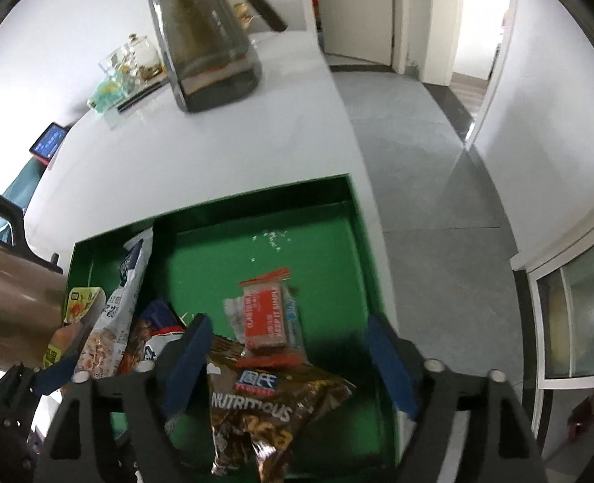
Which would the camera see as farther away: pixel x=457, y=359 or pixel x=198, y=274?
pixel x=457, y=359
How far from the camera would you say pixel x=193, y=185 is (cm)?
23.8
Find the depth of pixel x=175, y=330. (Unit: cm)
15.9
